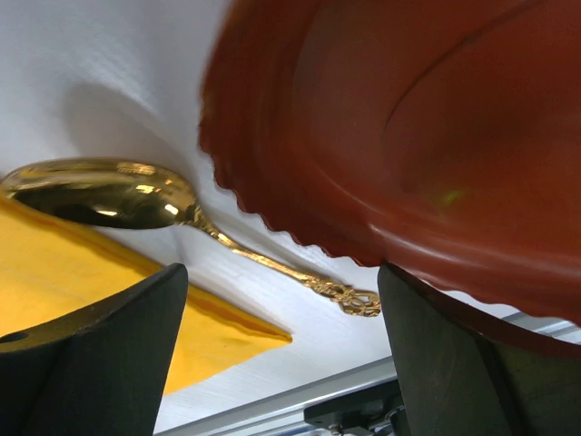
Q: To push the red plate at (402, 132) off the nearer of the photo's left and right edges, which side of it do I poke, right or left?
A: Left.
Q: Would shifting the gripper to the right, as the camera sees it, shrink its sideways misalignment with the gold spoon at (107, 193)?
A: No.
